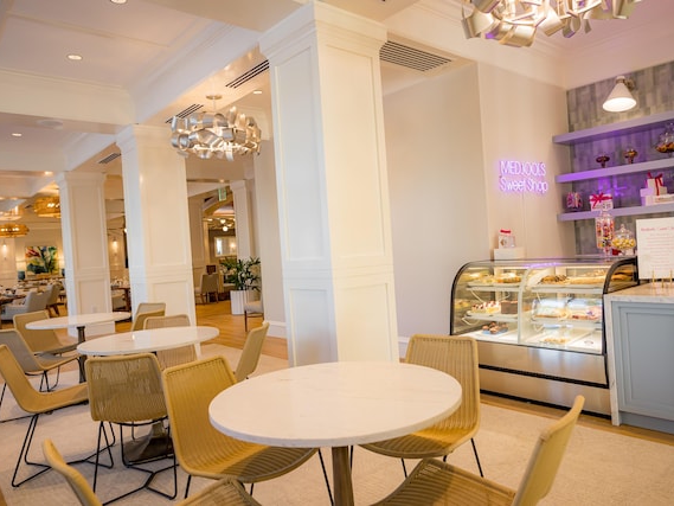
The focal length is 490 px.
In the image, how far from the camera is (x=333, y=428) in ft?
5.26

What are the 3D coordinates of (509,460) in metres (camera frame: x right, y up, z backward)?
(1.07, -1.28, -3.00)

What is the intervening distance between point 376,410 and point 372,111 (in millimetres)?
2645

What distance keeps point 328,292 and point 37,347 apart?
3.72m

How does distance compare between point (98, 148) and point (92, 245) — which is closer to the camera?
point (98, 148)

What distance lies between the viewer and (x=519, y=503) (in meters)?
1.38

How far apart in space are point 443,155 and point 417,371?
11.6 feet

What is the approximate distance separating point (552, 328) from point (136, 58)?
496 cm

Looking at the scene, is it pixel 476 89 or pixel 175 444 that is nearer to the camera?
pixel 175 444

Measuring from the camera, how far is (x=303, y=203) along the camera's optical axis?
12.0 feet

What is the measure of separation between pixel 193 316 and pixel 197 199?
9.81 m

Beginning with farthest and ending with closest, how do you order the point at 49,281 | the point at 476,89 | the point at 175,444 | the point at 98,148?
the point at 49,281, the point at 98,148, the point at 476,89, the point at 175,444

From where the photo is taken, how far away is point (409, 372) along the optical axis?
7.24 ft

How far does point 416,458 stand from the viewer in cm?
212

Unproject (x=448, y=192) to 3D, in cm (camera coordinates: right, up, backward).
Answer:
(120, 65, -525)

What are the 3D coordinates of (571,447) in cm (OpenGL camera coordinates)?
(151, -125, -311)

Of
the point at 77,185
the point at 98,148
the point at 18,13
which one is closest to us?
the point at 18,13

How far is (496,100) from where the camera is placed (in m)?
5.13

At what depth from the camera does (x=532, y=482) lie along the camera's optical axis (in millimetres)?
1363

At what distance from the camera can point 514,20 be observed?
259cm

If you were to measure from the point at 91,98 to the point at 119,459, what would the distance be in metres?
4.52

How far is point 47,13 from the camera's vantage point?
4.15 metres
